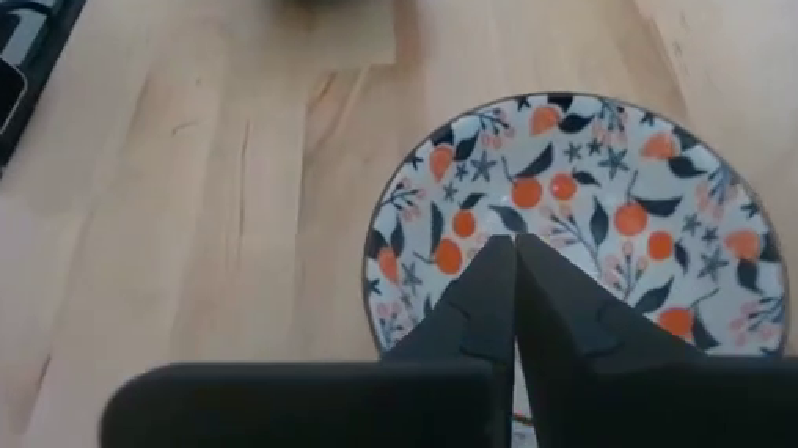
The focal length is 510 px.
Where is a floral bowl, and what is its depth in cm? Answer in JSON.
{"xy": [563, 165], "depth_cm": 19.5}
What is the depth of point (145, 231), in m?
0.224
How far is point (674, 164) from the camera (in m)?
0.172
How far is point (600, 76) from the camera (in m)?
0.260
